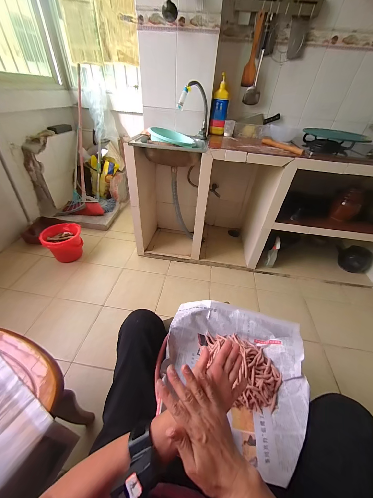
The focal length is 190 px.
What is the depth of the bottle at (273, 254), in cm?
136.6
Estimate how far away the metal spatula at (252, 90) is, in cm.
105.1
